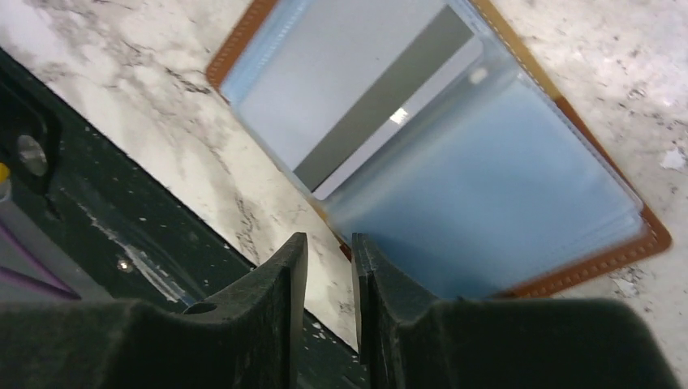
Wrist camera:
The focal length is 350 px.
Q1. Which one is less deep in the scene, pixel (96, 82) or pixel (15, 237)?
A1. Pixel (96, 82).

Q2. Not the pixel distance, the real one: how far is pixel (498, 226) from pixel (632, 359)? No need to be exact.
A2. ~0.10 m.

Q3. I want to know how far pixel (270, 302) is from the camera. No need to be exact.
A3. ~0.08 m.

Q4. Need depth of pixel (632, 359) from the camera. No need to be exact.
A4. ~0.03 m.

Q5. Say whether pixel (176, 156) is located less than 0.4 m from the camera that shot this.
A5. Yes.

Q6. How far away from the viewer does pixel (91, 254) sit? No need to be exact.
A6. ~0.27 m.

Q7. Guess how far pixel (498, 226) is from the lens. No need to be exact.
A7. ~0.12 m.

